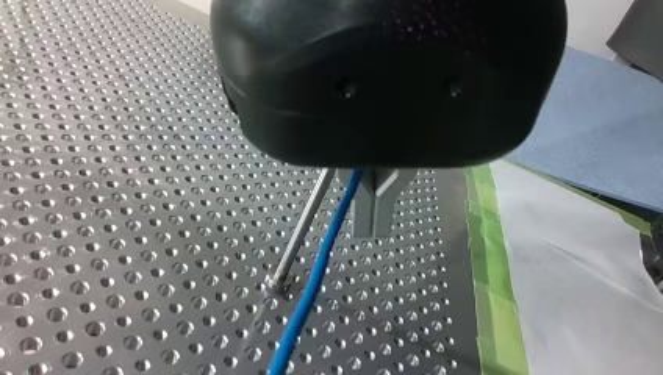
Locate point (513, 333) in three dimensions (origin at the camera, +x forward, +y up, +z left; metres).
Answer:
(0.377, -0.104, -0.140)

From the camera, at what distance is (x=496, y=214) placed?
0.538 meters

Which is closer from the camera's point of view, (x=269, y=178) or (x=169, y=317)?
(x=169, y=317)

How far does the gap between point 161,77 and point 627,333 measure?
1.750 ft

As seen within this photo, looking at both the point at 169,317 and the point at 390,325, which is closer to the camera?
the point at 169,317

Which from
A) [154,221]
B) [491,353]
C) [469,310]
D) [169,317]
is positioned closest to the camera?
[169,317]

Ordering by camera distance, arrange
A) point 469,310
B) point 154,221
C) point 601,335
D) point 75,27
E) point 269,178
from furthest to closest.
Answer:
1. point 75,27
2. point 601,335
3. point 269,178
4. point 469,310
5. point 154,221

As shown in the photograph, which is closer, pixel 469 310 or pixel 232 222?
pixel 232 222

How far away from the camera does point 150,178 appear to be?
35.2 centimetres

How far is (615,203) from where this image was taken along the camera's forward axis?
0.764m

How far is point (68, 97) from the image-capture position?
1.288ft

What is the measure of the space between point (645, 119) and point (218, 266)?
96.3 cm

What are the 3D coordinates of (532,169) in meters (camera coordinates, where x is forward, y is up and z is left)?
(0.744, 0.051, -0.305)

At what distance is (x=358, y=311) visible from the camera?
1.077ft

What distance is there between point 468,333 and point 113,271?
0.812ft

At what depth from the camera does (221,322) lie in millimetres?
275

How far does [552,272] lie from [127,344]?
0.420 metres

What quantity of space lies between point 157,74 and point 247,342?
32.5 centimetres

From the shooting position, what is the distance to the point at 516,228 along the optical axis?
536 mm

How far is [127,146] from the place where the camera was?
37.3 cm

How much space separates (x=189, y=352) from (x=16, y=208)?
14.2 cm

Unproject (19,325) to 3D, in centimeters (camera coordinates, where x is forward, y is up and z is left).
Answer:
(23.1, -6.0, 15.4)

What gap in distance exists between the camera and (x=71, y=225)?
288 mm
